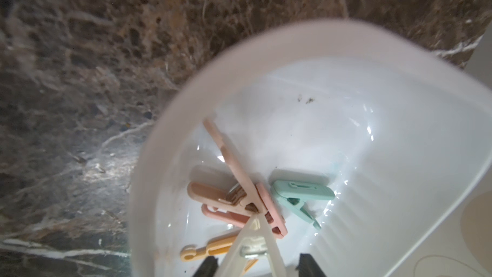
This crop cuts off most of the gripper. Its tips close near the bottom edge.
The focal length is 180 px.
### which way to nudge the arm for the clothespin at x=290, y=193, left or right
right

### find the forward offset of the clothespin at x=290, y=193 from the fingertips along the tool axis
1.8 inches

